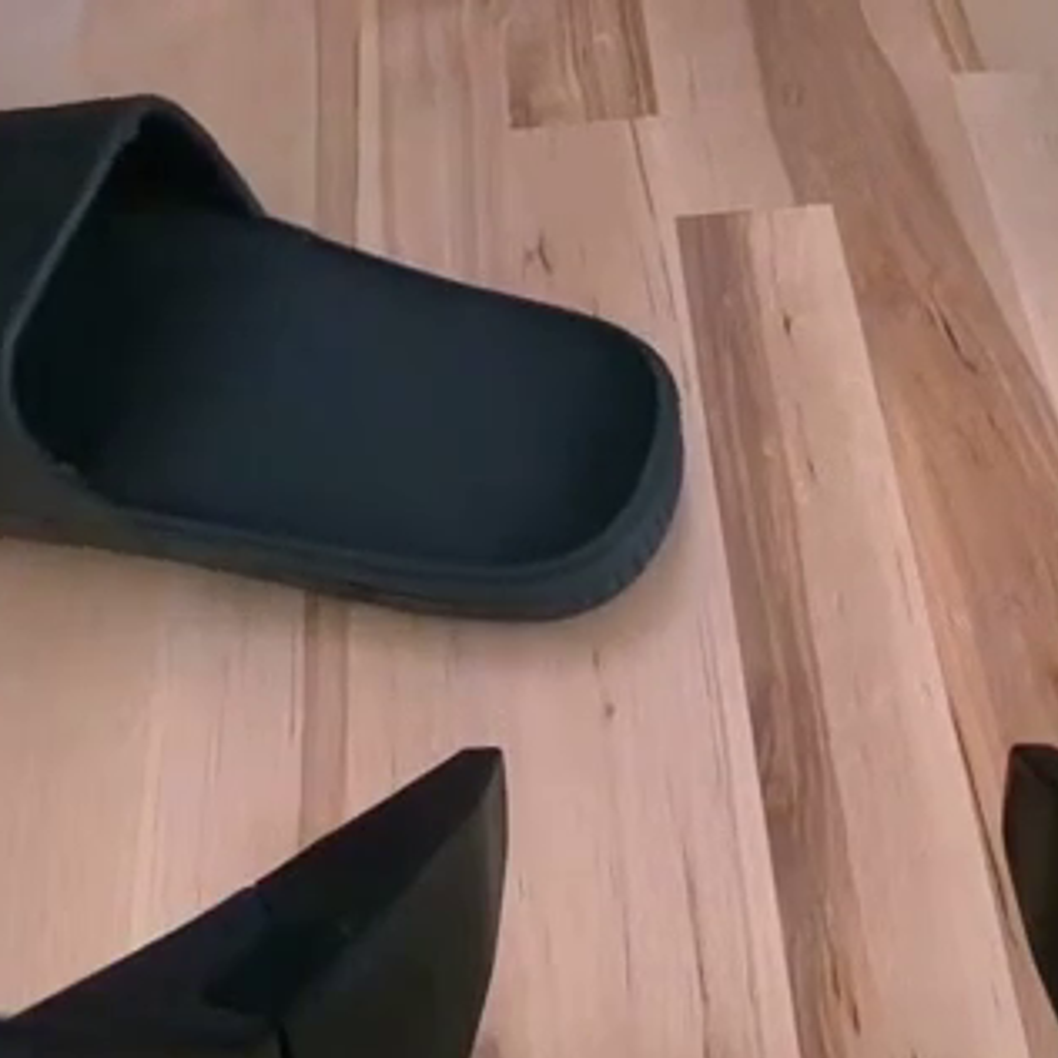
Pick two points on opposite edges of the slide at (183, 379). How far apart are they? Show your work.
Real size ≈ 9.6 cm
Edges: (151, 553), (224, 162)
Apparent size = √((224 − 151)² + (553 − 162)²) = 398 px
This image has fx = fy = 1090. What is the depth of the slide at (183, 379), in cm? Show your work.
Distance from the camera = focal length × real size / apparent size = 1090 × 9.6 / 398 = 26.3 cm
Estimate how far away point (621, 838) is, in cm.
22.8
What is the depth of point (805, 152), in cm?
31.4
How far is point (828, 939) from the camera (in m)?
0.219
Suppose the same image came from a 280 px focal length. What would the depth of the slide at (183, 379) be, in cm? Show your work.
Distance from the camera = focal length × real size / apparent size = 280 × 9.6 / 398 = 6.8 cm
